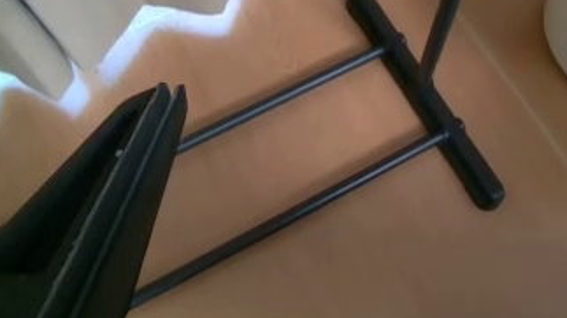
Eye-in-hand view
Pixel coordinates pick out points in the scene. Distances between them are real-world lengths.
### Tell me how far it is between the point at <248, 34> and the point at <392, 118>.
About 266 mm

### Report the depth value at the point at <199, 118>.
About 873 mm

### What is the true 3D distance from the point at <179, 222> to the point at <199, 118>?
About 157 mm

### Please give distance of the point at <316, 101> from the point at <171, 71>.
About 228 mm

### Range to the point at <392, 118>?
About 849 mm

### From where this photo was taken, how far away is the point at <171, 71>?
About 904 mm

